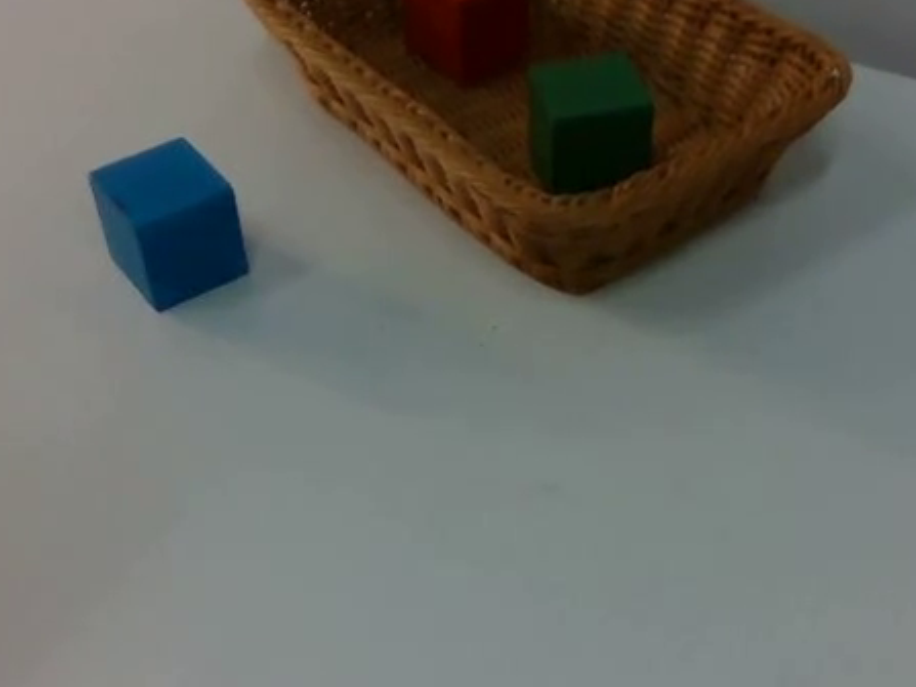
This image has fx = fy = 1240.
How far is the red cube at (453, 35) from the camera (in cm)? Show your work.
True size ≈ 6.7 cm
Edge pixels: (406, 35), (527, 35)
Size in pixels = 527 − 406 = 121 px
Distance = focal length × true size ÷ size in pixels = 1240 × 6.7 ÷ 121 = 68.7 cm
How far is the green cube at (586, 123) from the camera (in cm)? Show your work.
True size ≈ 6.2 cm
Edge pixels: (528, 129), (653, 117)
Size in pixels = √((653 − 528)² + (129 − 117)²) = 126 px
Distance = focal length × true size ÷ size in pixels = 1240 × 6.2 ÷ 126 = 61.0 cm
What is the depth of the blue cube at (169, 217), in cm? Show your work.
True size ≈ 6.8 cm
Edge pixels: (145, 152), (198, 294)
Size in pixels = √((198 − 145)² + (294 − 152)²) = 152 px
Distance = focal length × true size ÷ size in pixels = 1240 × 6.8 ÷ 152 = 55.5 cm
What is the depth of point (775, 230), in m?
0.621
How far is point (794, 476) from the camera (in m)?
0.517
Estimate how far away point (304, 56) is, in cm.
62.6
